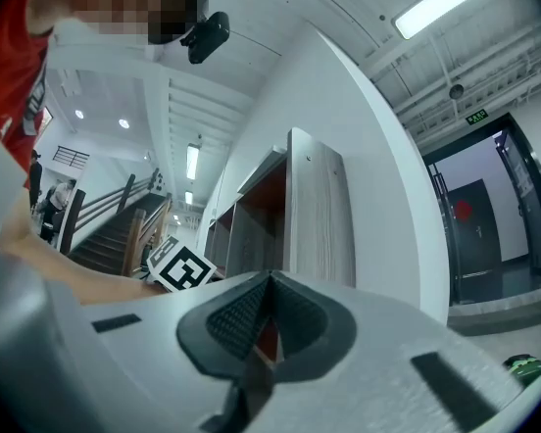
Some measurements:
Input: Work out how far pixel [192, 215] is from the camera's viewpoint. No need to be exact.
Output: roughly 455 centimeters
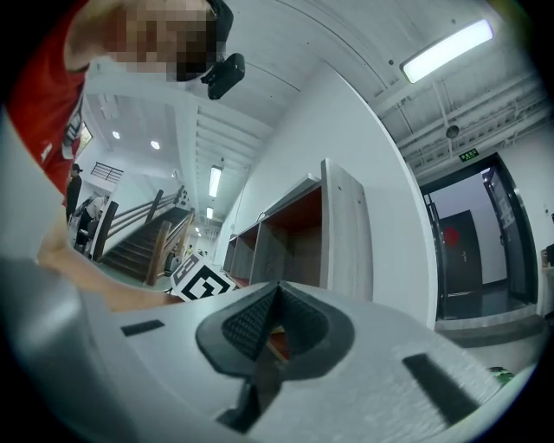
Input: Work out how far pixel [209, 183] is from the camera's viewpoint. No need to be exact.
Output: roughly 314 centimeters
